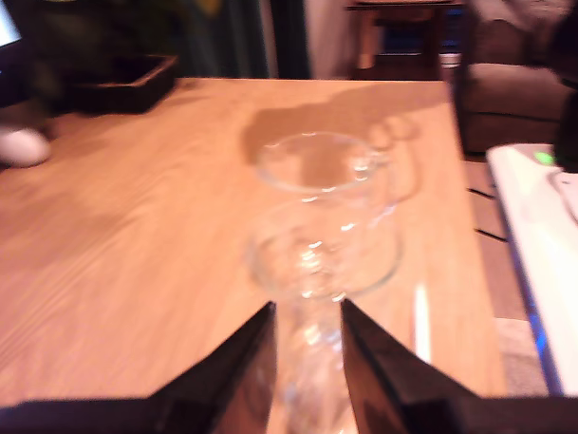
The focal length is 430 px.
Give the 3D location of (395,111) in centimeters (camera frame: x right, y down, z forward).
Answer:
(13.4, -13.3, 53.9)

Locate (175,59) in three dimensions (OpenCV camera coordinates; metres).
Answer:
(-0.164, -0.228, 0.630)

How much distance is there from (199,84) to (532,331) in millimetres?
550

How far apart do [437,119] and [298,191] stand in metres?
0.22

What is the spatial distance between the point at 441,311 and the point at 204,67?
2.076 ft

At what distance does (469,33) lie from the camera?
1.85 meters

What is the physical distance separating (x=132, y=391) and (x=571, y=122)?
1.348 ft

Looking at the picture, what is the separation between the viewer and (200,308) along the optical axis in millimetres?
296

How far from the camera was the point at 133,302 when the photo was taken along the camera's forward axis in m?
0.30

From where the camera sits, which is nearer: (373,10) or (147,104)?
(147,104)

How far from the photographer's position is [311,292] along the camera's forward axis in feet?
0.99

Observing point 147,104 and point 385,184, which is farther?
point 147,104

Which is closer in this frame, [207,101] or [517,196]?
[517,196]

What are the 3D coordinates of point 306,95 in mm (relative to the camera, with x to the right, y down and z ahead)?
(24, -169, 598)

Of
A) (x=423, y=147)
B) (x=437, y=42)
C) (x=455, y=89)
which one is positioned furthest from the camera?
(x=437, y=42)

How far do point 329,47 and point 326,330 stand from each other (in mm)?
1715

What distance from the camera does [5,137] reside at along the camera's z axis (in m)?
0.46

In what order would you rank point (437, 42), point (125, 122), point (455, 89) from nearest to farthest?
point (125, 122), point (455, 89), point (437, 42)

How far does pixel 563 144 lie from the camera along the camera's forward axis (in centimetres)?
39.5

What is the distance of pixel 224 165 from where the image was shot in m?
0.45

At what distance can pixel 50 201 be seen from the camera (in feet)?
1.37

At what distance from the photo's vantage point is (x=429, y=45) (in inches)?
86.19

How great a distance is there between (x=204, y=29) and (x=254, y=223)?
500mm
